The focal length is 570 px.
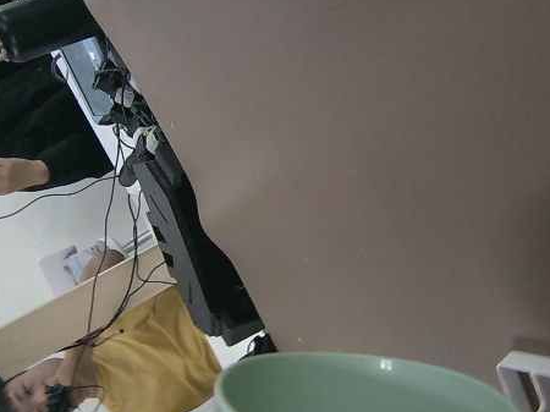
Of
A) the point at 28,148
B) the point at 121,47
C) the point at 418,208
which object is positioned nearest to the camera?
the point at 418,208

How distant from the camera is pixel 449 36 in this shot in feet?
0.919

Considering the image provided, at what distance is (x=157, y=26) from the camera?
1.798 feet

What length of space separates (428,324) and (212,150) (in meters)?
0.283

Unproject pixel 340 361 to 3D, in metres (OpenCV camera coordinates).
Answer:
(0.020, 0.048, 0.176)

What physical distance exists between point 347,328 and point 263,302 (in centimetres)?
16.3

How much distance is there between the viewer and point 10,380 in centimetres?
112.4

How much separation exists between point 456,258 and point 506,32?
0.488 ft

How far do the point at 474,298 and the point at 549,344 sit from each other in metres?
0.052

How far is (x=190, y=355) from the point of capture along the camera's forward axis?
1687 millimetres

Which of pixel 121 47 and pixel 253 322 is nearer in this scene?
pixel 121 47

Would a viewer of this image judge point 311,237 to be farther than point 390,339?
Yes

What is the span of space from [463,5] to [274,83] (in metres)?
0.187

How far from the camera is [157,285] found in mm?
1209

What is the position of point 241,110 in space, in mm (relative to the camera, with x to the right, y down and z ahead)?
(-29, -82, 491)

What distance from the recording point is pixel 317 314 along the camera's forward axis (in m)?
0.552

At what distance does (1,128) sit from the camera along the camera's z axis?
1.470m

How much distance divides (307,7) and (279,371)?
25.6 centimetres

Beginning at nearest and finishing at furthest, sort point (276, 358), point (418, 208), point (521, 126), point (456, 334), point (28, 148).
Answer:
point (276, 358) → point (521, 126) → point (418, 208) → point (456, 334) → point (28, 148)

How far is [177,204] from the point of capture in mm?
689

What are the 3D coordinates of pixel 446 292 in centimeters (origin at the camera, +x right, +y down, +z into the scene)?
(11.5, 5.8, 37.5)

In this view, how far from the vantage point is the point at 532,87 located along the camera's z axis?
0.255 meters

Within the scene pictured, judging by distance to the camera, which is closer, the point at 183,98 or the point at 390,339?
the point at 390,339
